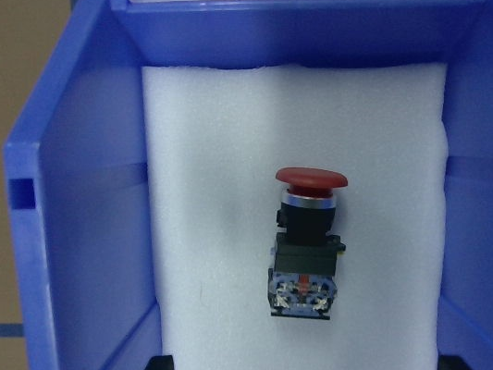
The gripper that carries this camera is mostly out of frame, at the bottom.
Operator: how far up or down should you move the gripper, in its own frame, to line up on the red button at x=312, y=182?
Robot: Move the gripper 65 millimeters up.
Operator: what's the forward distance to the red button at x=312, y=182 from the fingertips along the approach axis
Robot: 61 millimeters from the fingertips.
